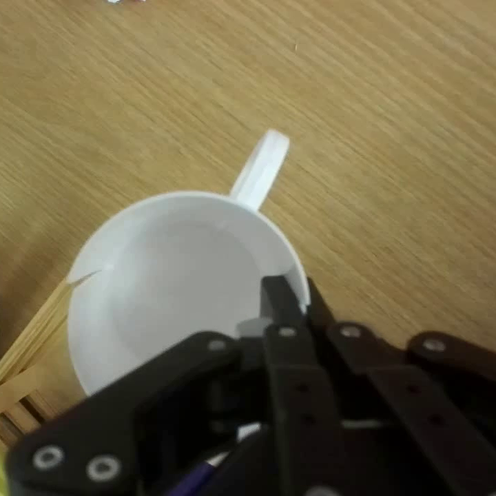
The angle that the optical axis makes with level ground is 71 deg.
